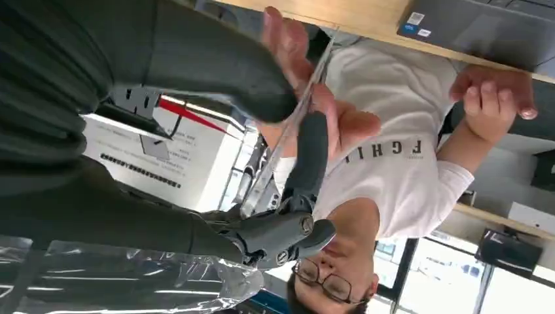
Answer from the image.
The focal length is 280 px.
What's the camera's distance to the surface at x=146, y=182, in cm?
The surface at x=146, y=182 sits about 525.1 centimeters away.
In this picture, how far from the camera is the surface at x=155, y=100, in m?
1.176 meters.
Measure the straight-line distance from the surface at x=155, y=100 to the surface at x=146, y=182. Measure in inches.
Best guess: 179.5 inches.
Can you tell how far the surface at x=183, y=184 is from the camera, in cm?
527.4 centimeters from the camera.
